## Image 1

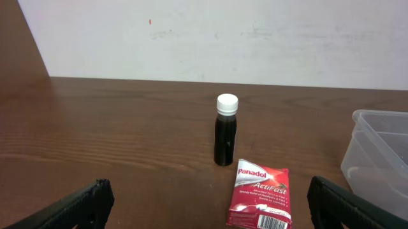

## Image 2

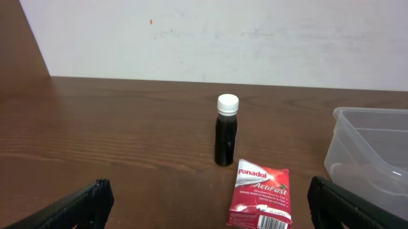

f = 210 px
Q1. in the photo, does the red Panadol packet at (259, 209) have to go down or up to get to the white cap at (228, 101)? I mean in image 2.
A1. up

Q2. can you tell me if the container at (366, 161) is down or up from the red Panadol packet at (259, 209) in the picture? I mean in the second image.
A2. up

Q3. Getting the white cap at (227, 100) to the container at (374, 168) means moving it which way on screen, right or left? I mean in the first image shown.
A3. right

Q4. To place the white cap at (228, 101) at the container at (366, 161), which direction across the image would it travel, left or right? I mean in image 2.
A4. right

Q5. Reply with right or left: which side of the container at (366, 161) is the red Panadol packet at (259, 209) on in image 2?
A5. left

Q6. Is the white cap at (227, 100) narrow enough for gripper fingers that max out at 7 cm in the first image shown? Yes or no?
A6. yes

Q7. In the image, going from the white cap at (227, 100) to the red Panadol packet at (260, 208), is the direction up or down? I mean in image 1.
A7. down

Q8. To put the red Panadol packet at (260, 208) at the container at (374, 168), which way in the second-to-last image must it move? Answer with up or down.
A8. up

